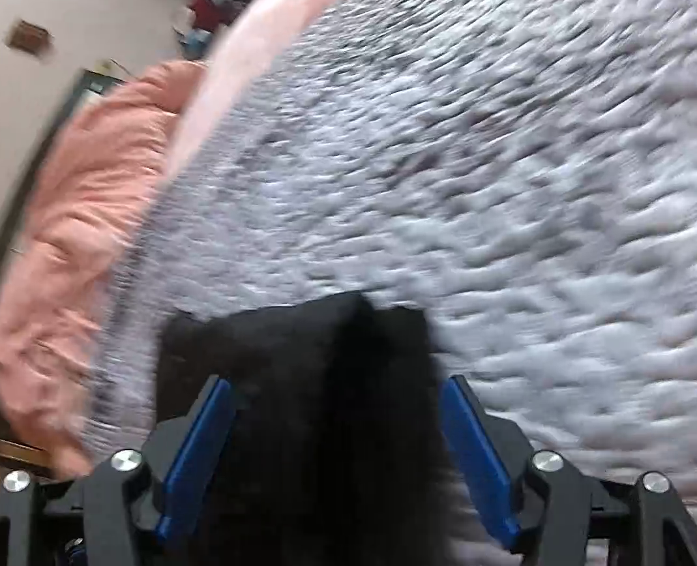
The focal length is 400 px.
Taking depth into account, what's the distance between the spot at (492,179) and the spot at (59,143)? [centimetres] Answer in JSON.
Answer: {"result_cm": 160.0}
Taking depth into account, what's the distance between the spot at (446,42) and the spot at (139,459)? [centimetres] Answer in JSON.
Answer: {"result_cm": 33.9}
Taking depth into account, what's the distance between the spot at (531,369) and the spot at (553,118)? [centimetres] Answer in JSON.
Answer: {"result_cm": 13.8}
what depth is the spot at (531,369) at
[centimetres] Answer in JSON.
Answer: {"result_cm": 17.1}
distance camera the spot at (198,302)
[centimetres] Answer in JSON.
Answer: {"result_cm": 50.8}
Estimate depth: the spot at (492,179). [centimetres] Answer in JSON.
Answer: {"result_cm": 21.6}
